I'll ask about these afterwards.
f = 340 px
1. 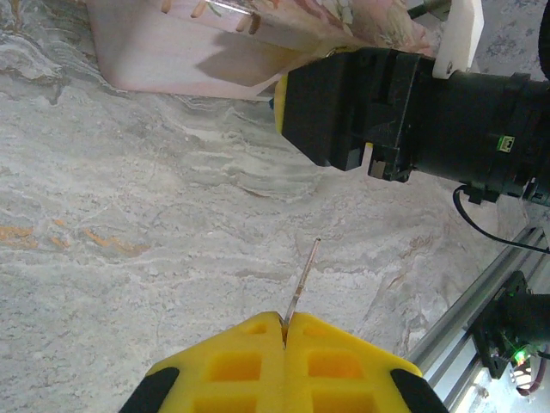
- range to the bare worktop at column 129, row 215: 18.4 cm
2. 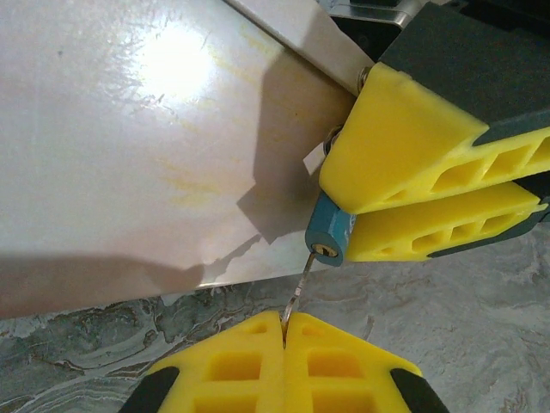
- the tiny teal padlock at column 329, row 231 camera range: 9.0 cm
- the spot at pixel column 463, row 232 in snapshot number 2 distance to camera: 10.7 cm
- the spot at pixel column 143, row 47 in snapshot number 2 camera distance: 6.5 cm
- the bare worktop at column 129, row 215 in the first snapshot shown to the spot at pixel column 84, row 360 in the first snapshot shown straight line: 7.4 cm
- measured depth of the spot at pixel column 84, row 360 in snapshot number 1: 15.8 cm
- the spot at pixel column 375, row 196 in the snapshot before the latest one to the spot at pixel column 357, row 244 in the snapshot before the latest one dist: 6.1 cm
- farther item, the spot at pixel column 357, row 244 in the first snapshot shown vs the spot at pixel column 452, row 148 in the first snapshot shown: the spot at pixel column 357, row 244 in the first snapshot shown
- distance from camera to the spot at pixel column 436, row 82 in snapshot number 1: 16.5 cm
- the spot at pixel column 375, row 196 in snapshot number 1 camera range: 33.3 cm
